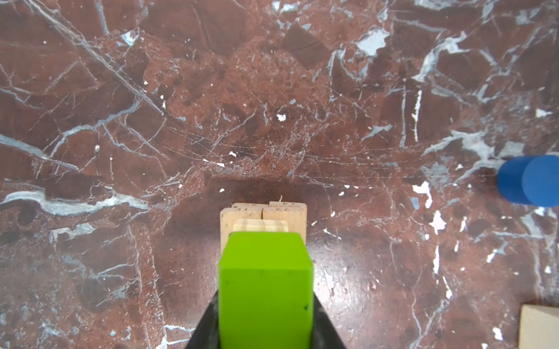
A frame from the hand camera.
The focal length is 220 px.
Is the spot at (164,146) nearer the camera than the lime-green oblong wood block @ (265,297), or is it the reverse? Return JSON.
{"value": "lime-green oblong wood block @ (265,297)"}
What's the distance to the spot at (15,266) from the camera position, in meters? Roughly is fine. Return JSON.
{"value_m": 0.15}
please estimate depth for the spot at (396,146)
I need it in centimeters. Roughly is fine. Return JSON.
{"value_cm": 16}
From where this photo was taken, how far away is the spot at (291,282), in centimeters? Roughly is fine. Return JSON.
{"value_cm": 7}
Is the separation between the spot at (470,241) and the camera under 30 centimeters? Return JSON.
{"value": true}
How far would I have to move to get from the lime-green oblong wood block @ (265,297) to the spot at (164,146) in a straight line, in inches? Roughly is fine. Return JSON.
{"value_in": 5}
